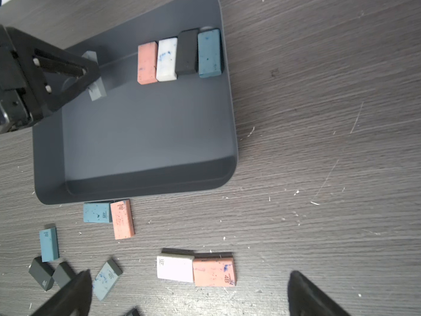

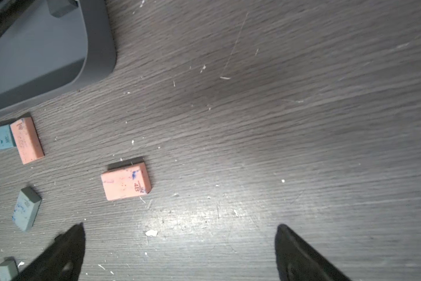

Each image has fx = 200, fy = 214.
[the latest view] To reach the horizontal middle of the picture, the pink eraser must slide right.
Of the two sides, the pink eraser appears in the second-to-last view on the left.
